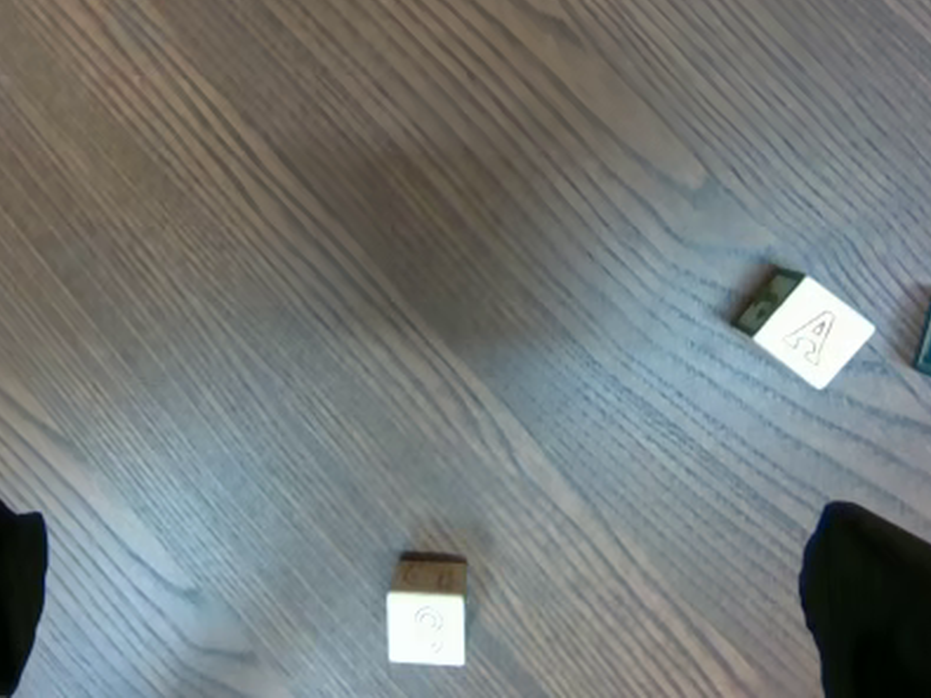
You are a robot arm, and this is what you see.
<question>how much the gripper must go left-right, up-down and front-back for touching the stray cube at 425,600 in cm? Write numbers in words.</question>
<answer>one centimetre to the right, then eighteen centimetres down, then fourteen centimetres forward</answer>
